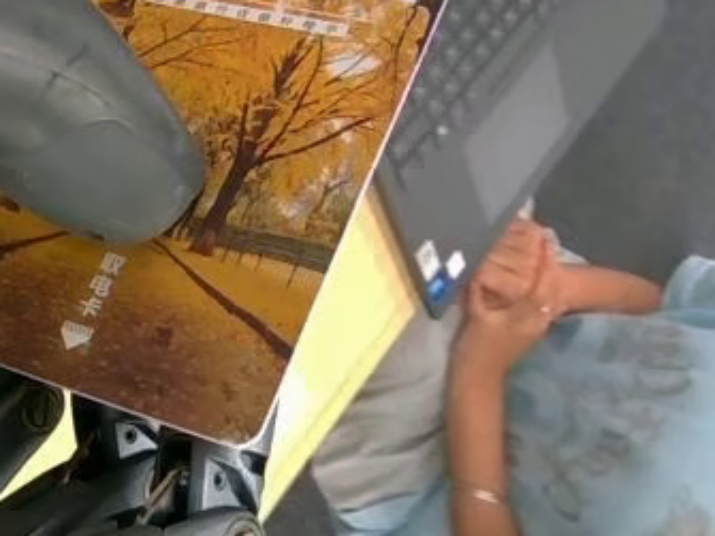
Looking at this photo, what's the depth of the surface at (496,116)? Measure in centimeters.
65.7
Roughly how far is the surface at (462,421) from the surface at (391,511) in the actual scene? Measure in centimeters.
14.5
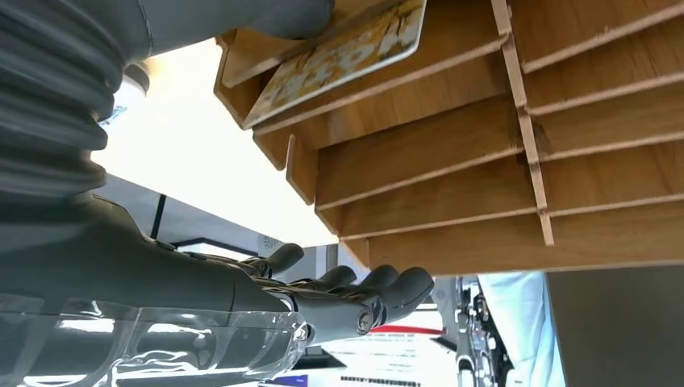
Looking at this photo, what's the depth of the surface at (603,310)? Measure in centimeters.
19.6
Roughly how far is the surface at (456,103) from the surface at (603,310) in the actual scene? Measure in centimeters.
15.2
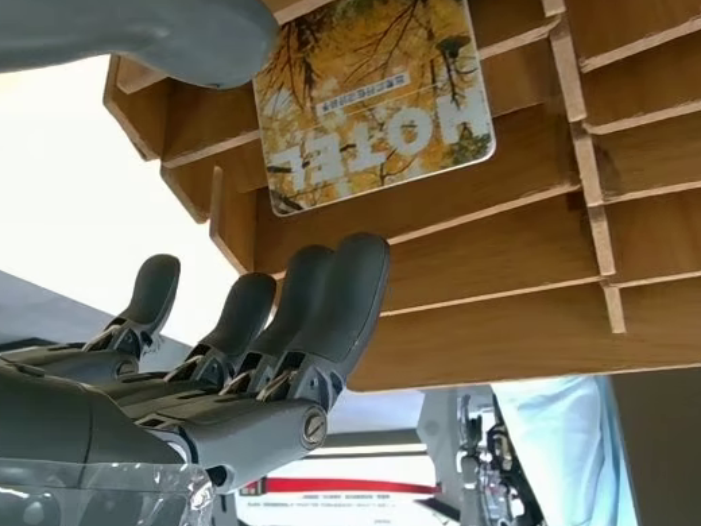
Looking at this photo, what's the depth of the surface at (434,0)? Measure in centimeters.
13.0
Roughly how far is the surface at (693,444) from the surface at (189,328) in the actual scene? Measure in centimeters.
48.0
